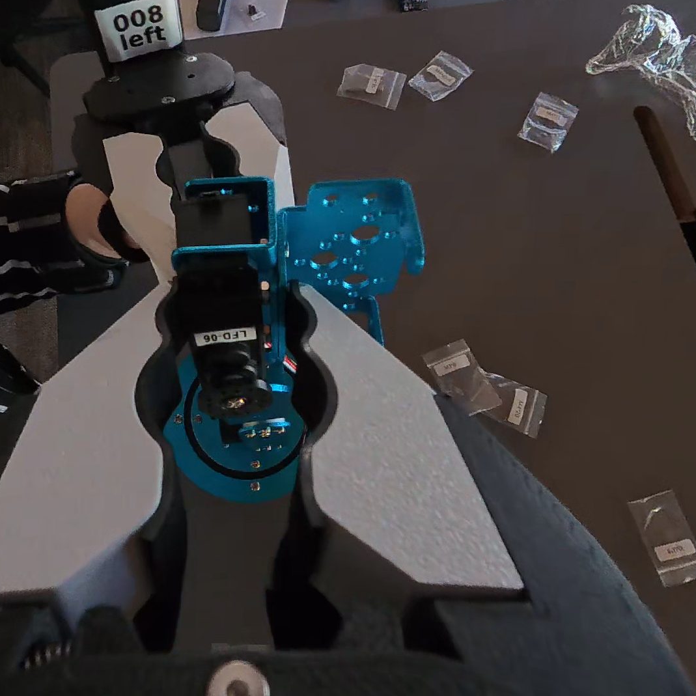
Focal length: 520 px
How far from the dark table at pixel x=568, y=383 is the black servo at pixel x=220, y=315? -> ~17.0 inches
Is it the case that the perforated blue plate at pixel x=351, y=241 lies farther from the camera than the dark table at pixel x=568, y=383? Reply YES or NO. -> NO
How far does the camera sit from the spot at x=331, y=658? -> ~2.2 inches
Farther one, the spot at x=445, y=230 or the black servo at pixel x=220, y=315? -> the spot at x=445, y=230
Which is farther from the spot the photo was taken from, the spot at x=676, y=241 or the spot at x=349, y=437? -> the spot at x=676, y=241
Estimate how far from the lens the spot at x=675, y=120 is. -> ~23.0 inches
